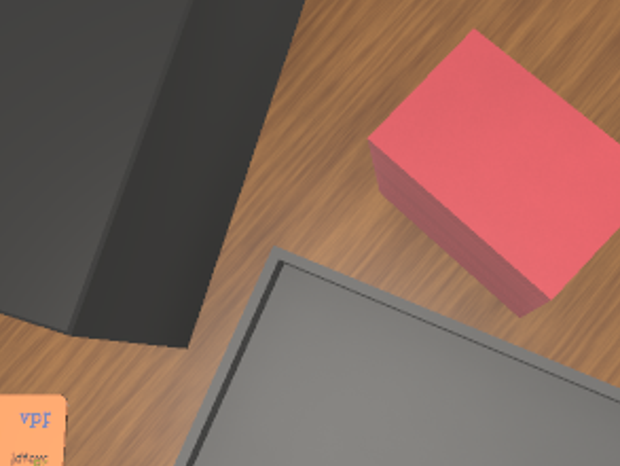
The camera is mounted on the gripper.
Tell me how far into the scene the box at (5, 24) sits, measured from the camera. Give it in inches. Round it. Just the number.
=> 6
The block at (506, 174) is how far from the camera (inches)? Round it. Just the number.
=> 5
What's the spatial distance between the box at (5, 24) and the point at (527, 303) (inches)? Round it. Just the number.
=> 6
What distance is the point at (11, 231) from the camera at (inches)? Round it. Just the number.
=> 5
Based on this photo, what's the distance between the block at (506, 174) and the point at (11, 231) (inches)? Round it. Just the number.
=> 5
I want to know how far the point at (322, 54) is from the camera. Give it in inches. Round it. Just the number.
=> 8
